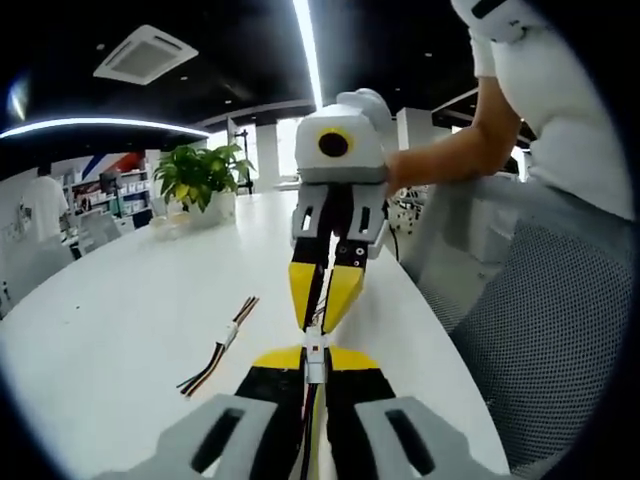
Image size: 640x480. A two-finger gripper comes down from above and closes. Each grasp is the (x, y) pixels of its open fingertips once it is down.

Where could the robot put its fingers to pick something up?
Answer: [[212, 340], [238, 345]]

